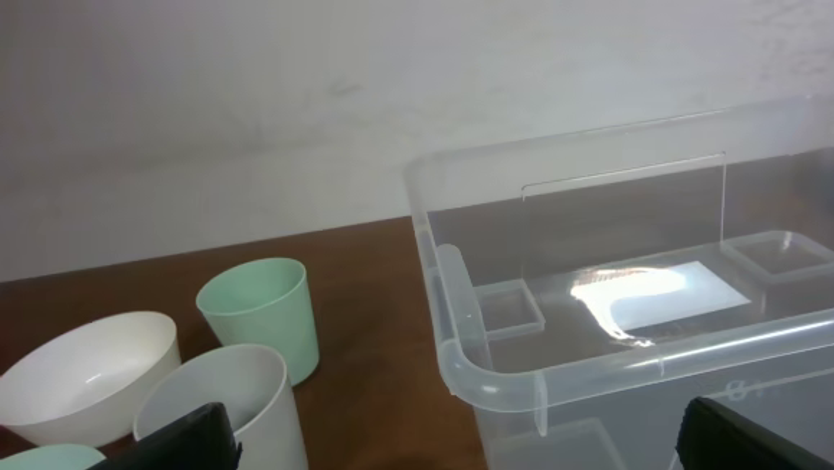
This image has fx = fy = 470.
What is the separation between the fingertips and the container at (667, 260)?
That's about 410 mm.
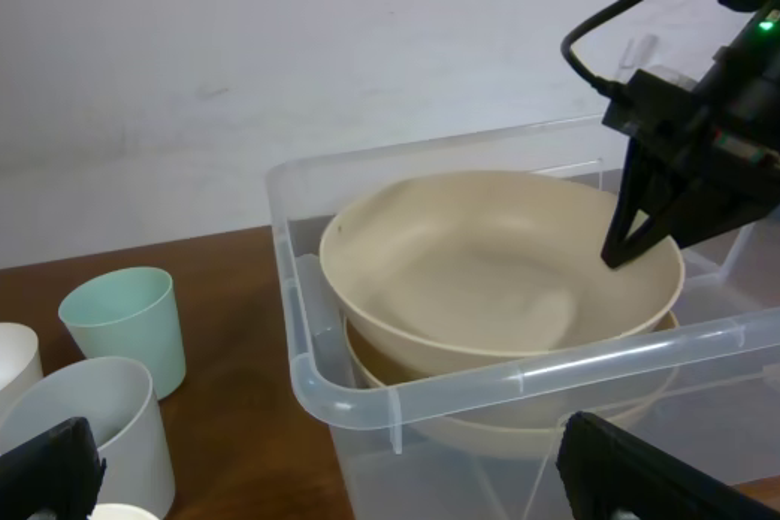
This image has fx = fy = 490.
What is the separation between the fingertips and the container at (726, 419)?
That's about 210 mm.
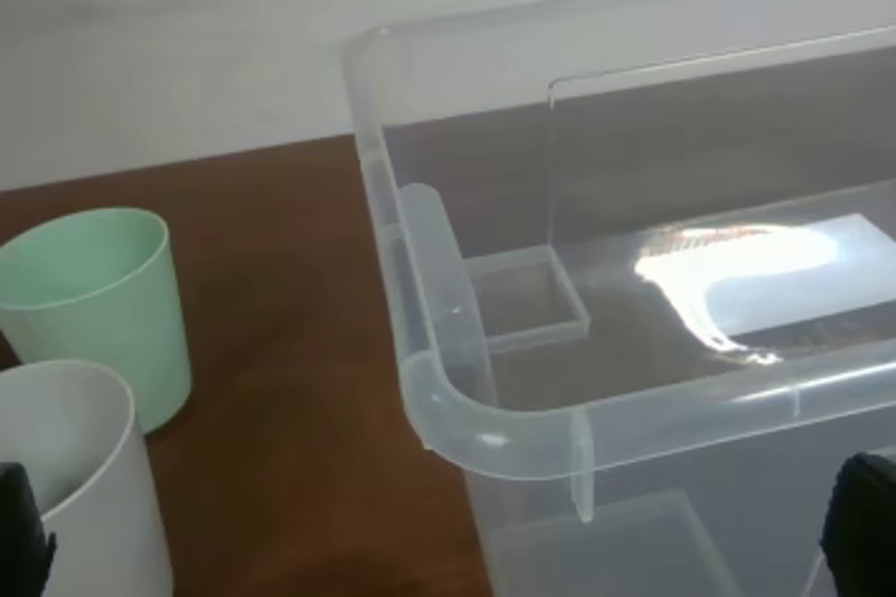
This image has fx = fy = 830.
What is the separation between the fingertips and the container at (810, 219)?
That's about 403 mm.
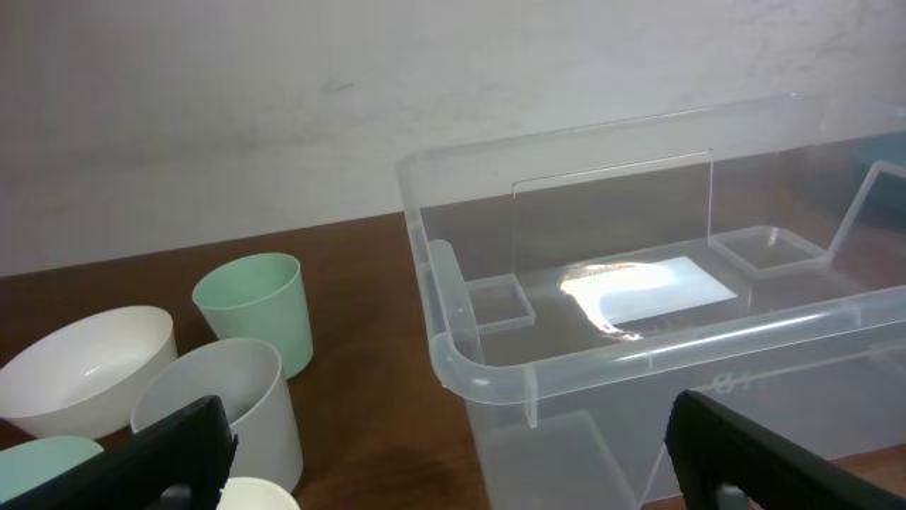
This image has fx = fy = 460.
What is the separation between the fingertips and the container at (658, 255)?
That's about 411 mm.
